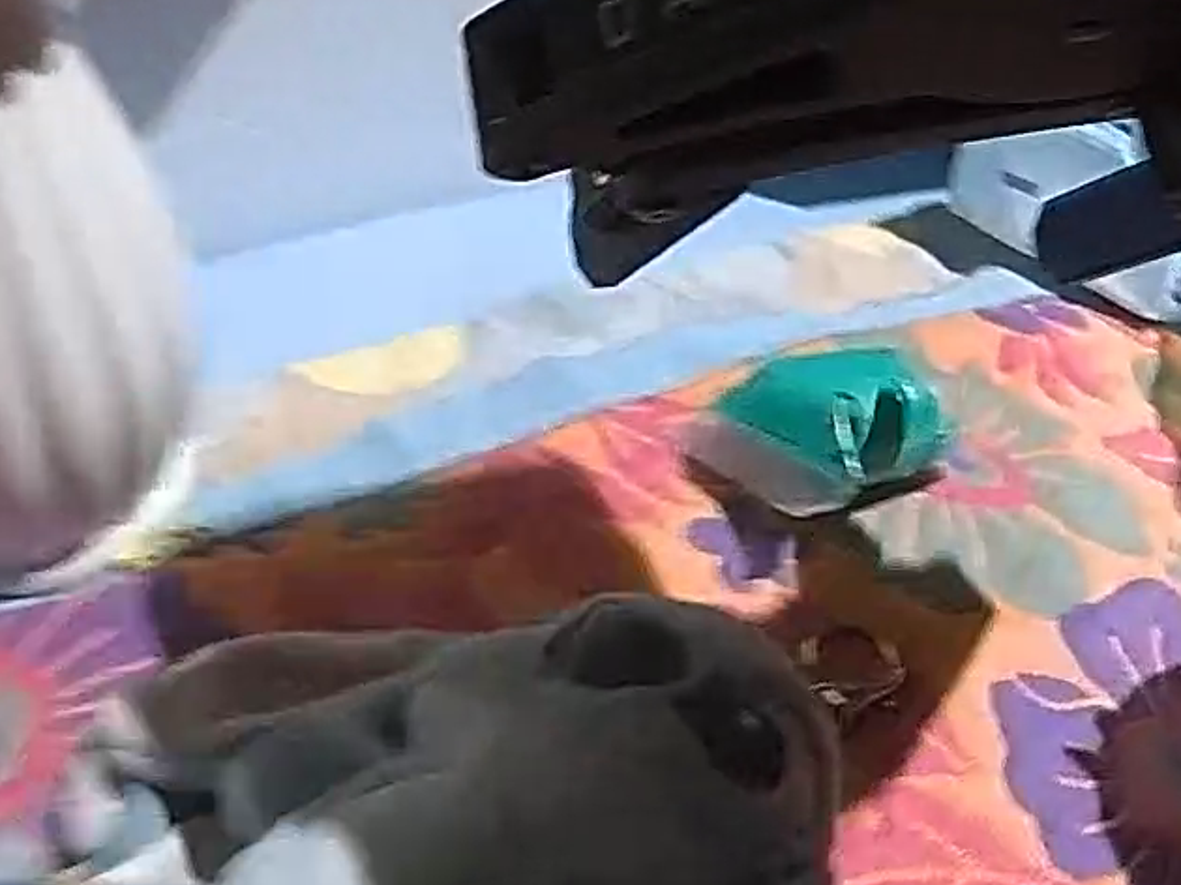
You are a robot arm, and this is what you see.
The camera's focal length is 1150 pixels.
If the white ribbed ceramic vase located at column 4, row 319 and the small teal soft pouch located at column 825, row 432 got mixed up and traded places, where would the small teal soft pouch located at column 825, row 432 sit relative to the white ribbed ceramic vase located at column 4, row 319 afterward, right or left? left
From the camera's view, would pushing the white ribbed ceramic vase located at column 4, row 319 on its left side make it slide toward the small teal soft pouch located at column 825, row 432? yes
